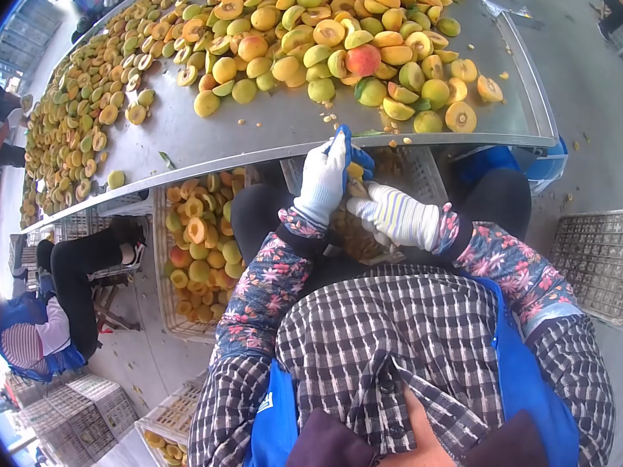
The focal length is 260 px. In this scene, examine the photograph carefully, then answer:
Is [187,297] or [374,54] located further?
[187,297]

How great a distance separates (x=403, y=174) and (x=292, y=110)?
0.492 metres

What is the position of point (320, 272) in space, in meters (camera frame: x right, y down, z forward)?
(0.014, 0.061, 0.413)

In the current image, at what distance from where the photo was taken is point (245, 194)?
1.459 feet

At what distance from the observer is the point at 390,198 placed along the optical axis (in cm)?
31.4

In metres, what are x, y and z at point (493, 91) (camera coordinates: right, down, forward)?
(0.379, -0.310, 0.395)

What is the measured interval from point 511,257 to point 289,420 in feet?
1.009

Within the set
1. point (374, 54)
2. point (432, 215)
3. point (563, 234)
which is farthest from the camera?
point (563, 234)

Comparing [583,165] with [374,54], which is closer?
[374,54]

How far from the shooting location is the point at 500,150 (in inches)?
21.15

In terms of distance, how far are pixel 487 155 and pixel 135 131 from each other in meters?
1.014

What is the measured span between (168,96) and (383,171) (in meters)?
0.711

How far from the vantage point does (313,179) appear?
0.356 meters

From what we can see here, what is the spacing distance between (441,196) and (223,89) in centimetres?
57.4

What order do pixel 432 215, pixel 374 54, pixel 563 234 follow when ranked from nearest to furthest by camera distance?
pixel 432 215 < pixel 374 54 < pixel 563 234

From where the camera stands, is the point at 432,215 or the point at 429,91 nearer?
the point at 432,215

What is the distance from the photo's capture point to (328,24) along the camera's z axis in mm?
410

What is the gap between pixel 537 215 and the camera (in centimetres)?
76.4

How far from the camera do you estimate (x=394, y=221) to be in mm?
306

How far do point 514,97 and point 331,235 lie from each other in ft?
1.807

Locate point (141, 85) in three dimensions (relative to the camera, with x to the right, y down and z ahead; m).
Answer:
(-0.548, -0.450, 0.588)

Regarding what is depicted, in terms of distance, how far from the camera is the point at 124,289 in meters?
1.050

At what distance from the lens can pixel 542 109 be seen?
367 mm
